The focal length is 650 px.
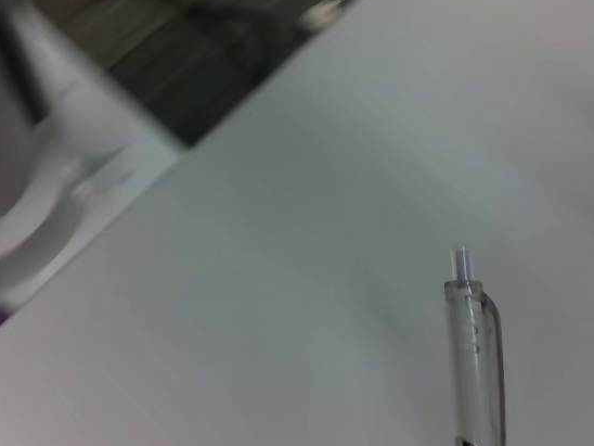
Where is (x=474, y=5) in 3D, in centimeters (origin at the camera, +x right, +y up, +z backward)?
(8.0, 9.7, -29.4)

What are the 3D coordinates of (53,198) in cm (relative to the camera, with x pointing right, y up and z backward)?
(-24.6, 2.5, -67.6)

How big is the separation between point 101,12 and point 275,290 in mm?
1114

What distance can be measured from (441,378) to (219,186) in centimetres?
10.9

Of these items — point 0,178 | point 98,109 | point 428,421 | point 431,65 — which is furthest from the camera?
point 98,109

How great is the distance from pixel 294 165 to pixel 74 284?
0.092 metres

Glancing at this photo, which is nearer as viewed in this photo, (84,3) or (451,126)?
(451,126)

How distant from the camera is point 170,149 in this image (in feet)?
2.756

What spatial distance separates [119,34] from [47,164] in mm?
594

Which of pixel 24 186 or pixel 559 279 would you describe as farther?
pixel 24 186

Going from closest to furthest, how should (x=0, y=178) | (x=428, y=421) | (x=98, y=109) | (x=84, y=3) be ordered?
(x=428, y=421) → (x=0, y=178) → (x=98, y=109) → (x=84, y=3)

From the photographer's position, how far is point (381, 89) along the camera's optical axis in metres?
0.274

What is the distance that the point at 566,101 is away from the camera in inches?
11.15

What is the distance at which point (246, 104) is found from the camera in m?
0.266

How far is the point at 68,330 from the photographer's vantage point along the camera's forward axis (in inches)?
9.09

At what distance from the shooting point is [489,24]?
29.1 cm

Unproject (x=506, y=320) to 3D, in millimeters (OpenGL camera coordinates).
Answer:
(79, -37, -248)

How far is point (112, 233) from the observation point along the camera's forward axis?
24.4 centimetres

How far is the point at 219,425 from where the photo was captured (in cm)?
22.5

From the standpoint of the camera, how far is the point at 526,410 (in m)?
0.236

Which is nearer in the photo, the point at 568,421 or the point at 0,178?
the point at 568,421

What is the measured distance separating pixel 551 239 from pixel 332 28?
12.6 cm

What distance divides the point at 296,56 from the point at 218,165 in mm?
60
